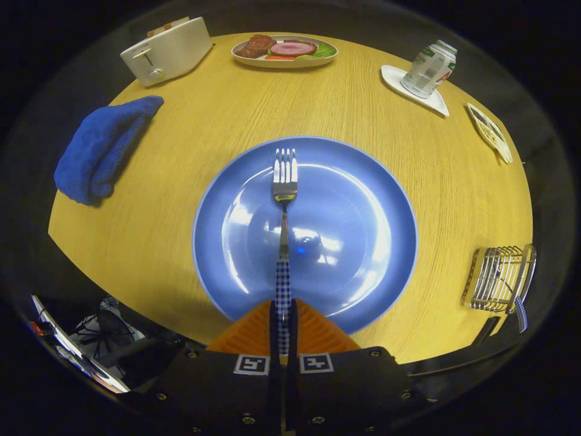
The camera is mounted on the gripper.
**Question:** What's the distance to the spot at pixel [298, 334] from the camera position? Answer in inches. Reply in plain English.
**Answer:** The depth is 3.5 inches.

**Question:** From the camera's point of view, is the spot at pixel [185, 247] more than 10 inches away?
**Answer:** No

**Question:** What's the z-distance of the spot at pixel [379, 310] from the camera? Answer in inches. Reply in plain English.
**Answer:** It's 6.0 inches away.

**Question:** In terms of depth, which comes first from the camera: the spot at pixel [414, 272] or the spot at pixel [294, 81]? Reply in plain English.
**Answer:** That's the spot at pixel [414, 272].

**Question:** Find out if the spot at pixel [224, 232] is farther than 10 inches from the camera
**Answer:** No

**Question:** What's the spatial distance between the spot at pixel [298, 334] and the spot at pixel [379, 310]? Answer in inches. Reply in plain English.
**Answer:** The distance is about 4.1 inches.

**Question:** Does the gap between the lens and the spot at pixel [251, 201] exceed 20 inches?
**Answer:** No

